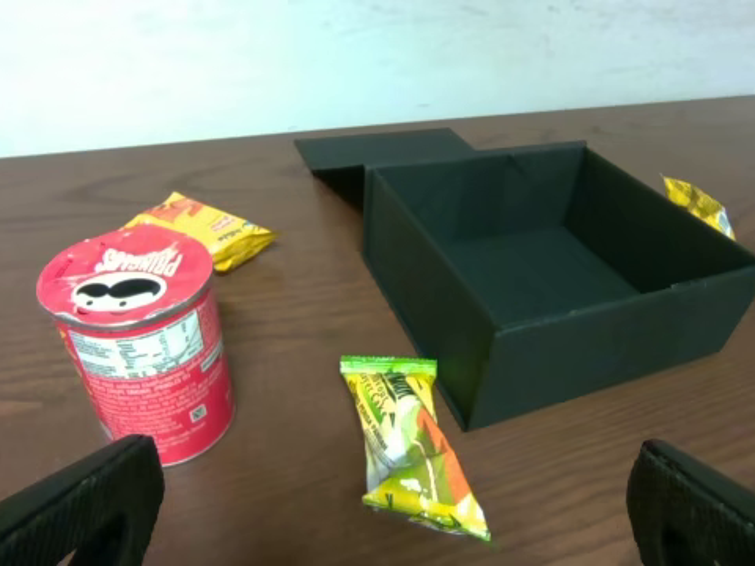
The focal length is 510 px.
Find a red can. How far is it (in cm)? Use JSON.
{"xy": [125, 291], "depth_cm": 21.7}
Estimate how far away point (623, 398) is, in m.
0.320
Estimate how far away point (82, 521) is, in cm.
7.3
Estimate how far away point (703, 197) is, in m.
0.470
